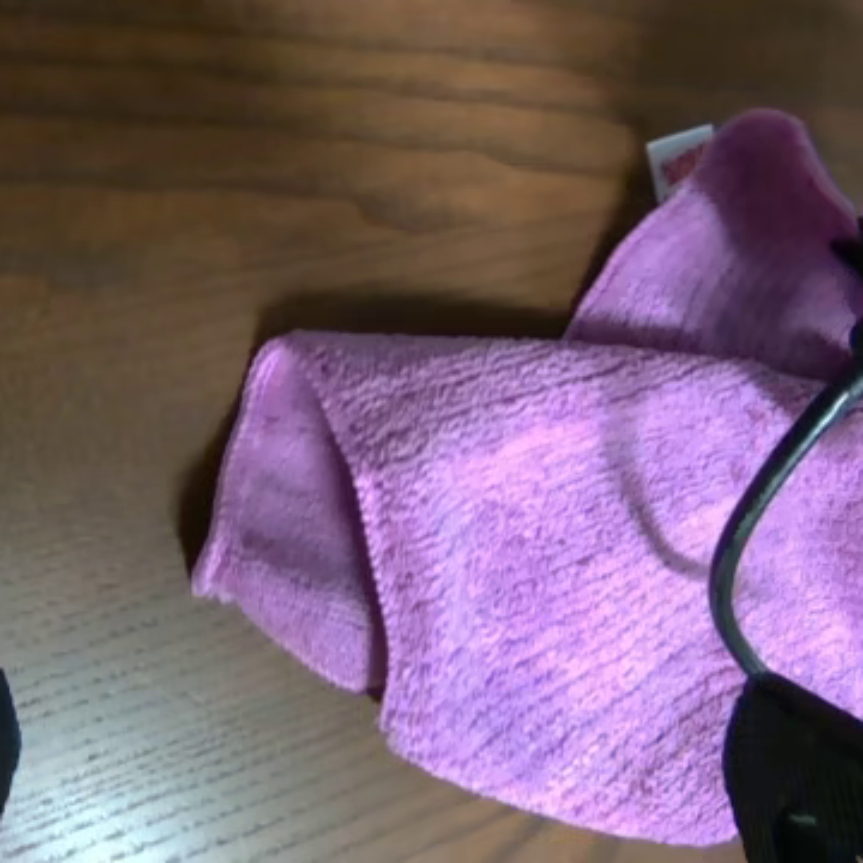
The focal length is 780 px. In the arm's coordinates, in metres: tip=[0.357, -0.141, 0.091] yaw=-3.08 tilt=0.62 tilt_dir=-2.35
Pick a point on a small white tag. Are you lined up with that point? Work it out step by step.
Small white tag: at (674, 152)
Spot straight below the gripper: (155, 552)
Offset right in the image: about 0.162 m
Offset up in the image: about 0.116 m
Image right, in the arm's axes = (cos(yaw), sin(yaw)) = (cos(-3.08), sin(-3.08)) = (-0.998, -0.062)
Image up, in the arm's axes = (-sin(yaw), cos(yaw)) = (0.062, -0.998)
Move = offset right * image right + offset up * image up = 0.162 * (-0.998, -0.062) + 0.116 * (0.062, -0.998) = (-0.154, -0.126) m
Goal = tip + move = (0.357, -0.141) + (-0.154, -0.126) = (0.203, -0.267) m
Distance to move = sqrt((-0.154)^2 + (-0.126)^2) = 0.199 m
Lined up (within 0.02 m)? 0.199 >= 0.02, so no
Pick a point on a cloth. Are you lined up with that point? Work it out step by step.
Cloth: at (483, 487)
Spot straight below the gripper: (155, 552)
Offset right in the image: about 0.069 m
Offset up in the image: about 0.017 m
Image right, in the arm's axes = (cos(yaw), sin(yaw)) = (cos(-3.08), sin(-3.08)) = (-0.998, -0.062)
Image up, in the arm's axes = (-sin(yaw), cos(yaw)) = (0.062, -0.998)
Move = offset right * image right + offset up * image up = 0.069 * (-0.998, -0.062) + 0.017 * (0.062, -0.998) = (-0.068, -0.021) m
Goal = tip + move = (0.357, -0.141) + (-0.068, -0.021) = (0.289, -0.162) m
Distance to move = sqrt((-0.068)^2 + (-0.021)^2) = 0.071 m
Lined up (within 0.02 m)? 0.071 >= 0.02, so no
